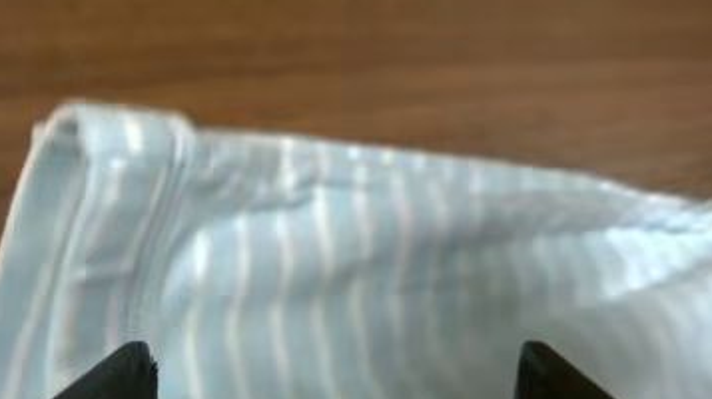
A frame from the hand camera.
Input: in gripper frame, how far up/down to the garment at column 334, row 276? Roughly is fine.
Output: down 3 cm
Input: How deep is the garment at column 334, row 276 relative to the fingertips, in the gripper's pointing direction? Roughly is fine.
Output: 7 cm
